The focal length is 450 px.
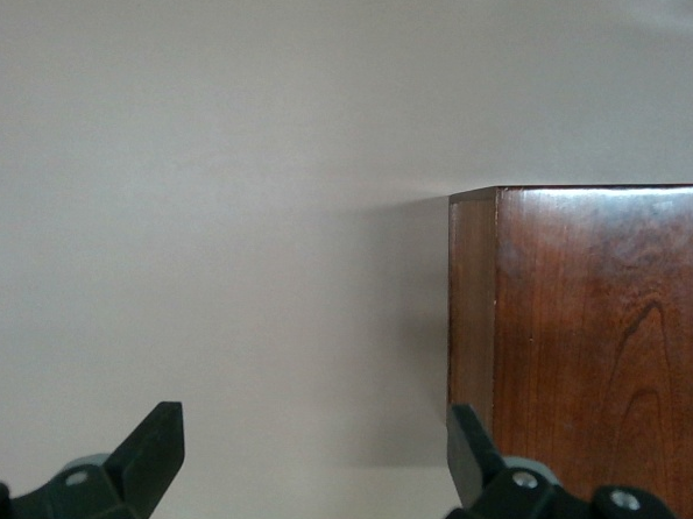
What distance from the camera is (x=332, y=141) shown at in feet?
2.095

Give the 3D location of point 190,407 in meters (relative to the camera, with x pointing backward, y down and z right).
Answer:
(-0.678, 0.224, -0.236)

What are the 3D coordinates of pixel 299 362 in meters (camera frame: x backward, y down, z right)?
(-0.669, 0.153, -0.069)

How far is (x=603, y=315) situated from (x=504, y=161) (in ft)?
0.909

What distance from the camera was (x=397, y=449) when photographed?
679 millimetres

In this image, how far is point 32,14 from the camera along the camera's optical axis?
62.8 cm

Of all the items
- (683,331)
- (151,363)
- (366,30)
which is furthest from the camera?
(151,363)

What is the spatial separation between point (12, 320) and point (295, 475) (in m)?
0.486

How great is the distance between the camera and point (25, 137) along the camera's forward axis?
64.3 centimetres

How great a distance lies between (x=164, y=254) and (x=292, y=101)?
0.288m

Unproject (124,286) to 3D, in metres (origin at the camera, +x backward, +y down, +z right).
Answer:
(-0.662, 0.040, -0.329)

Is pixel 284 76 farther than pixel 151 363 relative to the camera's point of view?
No

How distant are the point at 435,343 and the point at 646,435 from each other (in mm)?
277

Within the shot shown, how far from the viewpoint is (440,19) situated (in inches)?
24.45

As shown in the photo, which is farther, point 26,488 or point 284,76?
point 26,488

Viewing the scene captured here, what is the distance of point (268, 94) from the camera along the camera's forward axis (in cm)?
63.4

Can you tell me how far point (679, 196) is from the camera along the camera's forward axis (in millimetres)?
432

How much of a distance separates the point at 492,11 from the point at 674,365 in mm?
498

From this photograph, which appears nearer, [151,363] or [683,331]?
[683,331]

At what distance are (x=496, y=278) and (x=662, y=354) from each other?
0.600 feet

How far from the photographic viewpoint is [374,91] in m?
0.631

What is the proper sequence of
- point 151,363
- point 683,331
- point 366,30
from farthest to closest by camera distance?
point 151,363 > point 366,30 > point 683,331

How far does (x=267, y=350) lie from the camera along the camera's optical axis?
0.668 m
